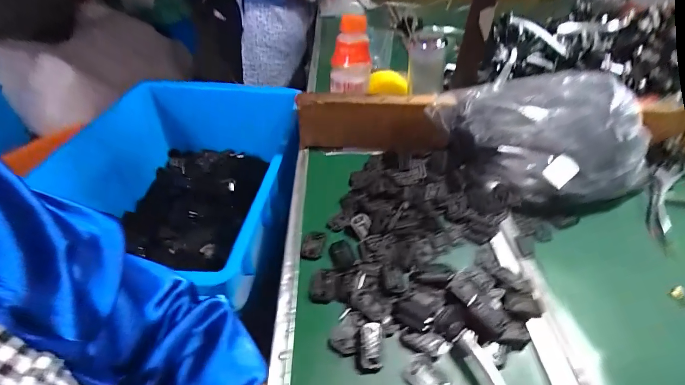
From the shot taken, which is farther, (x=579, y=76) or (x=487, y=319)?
(x=579, y=76)

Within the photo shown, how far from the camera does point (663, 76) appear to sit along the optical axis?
639 millimetres

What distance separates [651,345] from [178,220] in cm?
77.6

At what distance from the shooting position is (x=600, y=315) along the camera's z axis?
0.388m

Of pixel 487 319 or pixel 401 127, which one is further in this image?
pixel 401 127

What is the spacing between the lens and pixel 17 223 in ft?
0.558

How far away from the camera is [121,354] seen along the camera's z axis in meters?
0.221

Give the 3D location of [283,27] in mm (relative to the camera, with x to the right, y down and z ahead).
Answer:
(-166, -459, 978)

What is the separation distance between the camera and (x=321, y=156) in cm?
60.3

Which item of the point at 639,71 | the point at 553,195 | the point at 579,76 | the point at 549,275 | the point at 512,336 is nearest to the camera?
the point at 512,336

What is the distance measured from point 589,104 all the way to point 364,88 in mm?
336

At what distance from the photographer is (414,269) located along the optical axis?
1.340ft

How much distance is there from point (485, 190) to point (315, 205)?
326 millimetres

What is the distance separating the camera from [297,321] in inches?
14.39

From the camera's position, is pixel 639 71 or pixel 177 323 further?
pixel 639 71

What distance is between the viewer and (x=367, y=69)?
21.25 inches

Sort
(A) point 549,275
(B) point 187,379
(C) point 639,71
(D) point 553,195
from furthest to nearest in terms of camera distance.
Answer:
1. (C) point 639,71
2. (D) point 553,195
3. (A) point 549,275
4. (B) point 187,379

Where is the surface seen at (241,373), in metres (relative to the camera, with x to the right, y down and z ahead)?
(-0.075, 0.135, 0.261)

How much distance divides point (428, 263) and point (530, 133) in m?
0.242

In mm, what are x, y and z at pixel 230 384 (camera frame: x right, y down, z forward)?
(-79, 137, 250)

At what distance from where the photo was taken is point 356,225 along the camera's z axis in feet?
1.503

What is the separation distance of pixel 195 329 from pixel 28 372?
0.120 m

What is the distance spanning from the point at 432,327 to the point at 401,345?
1.51 inches
